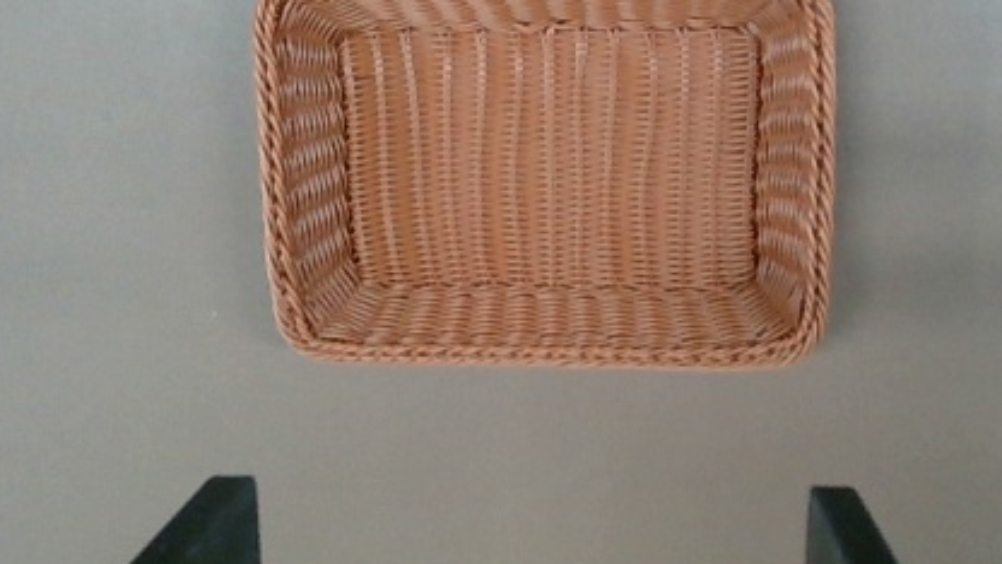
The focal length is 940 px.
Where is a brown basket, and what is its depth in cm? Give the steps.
Location: (533, 160)
Opposite edges: (263, 165), (832, 165)
Apparent span = 832 - 263 = 569 px
Real span ≈ 34.4 cm
Depth = focal length * real span / apparent span = 940 * 34.4 / 569 = 56.8 cm
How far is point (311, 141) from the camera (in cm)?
59.7
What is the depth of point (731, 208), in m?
0.625
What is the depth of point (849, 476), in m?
0.648
